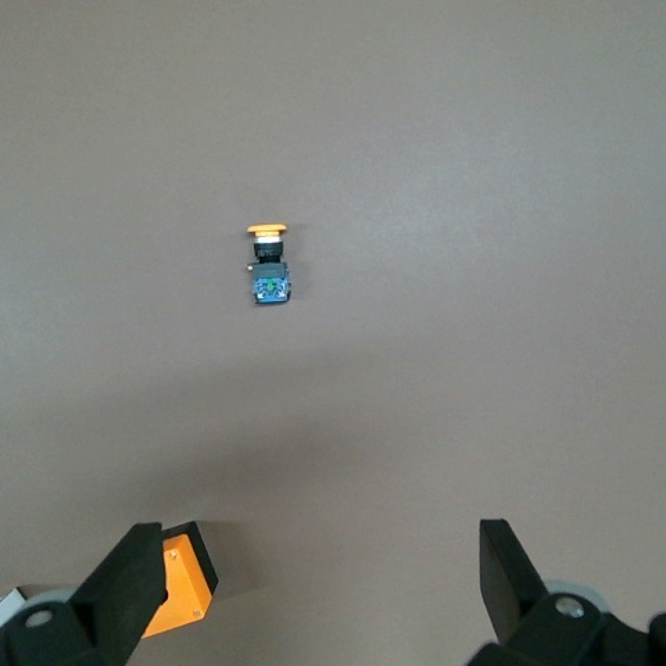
To reach the orange-capped button located at x=268, y=265, how far do I go left or right, up or down, forward or back? For the tool tip to get to the orange-capped button located at x=268, y=265, move it 7.2 centimeters to the left, 8.5 centimeters up and 37.6 centimeters forward.
